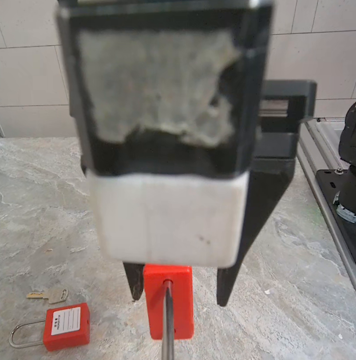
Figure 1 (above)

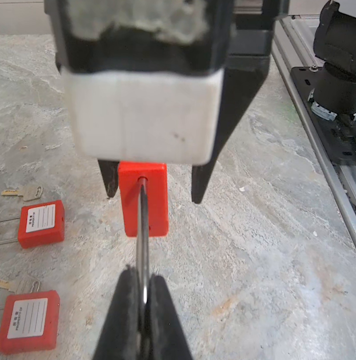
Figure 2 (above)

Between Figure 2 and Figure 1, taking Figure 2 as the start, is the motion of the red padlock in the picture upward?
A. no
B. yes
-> A. no
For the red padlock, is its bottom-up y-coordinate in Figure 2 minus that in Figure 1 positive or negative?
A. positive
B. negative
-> A. positive
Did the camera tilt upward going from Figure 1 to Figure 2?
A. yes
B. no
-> B. no
